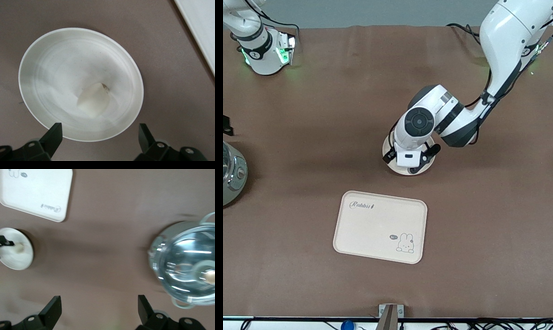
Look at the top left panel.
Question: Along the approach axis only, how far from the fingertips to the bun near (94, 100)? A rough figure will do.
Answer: 50 mm.

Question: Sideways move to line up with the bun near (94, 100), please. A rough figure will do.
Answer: Left by 12 mm.

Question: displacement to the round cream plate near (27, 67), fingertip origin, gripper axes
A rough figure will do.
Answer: Left by 114 mm, up by 82 mm, forward by 41 mm.

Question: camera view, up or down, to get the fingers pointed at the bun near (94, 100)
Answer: Up.

